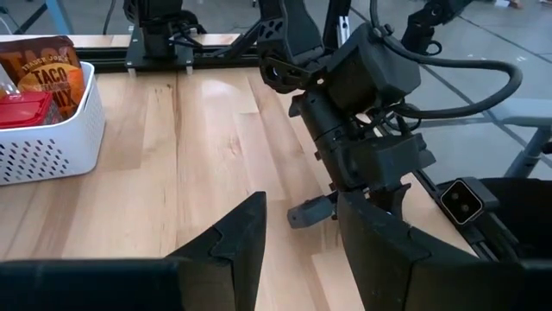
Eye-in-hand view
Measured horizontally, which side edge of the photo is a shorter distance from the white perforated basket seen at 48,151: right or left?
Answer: left
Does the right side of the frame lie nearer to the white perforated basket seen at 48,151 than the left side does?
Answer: no
